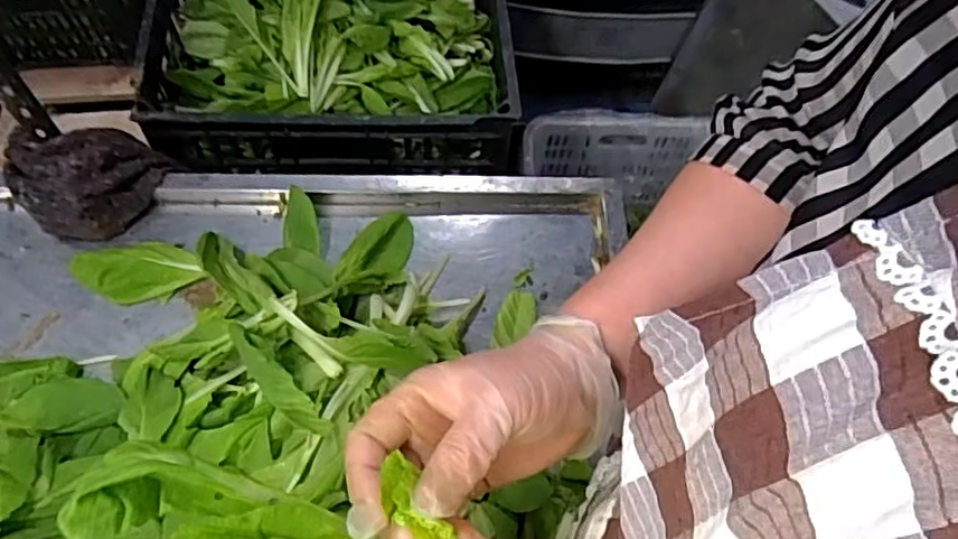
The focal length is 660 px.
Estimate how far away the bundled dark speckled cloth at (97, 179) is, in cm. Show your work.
Edge pixels: (3, 171), (170, 171)
Real size ~ 15.2 cm
Size in pixels = 170 - 3 = 167 px
Distance = focal length * real size / size in pixels = 660 * 15.2 / 167 = 60.1 cm
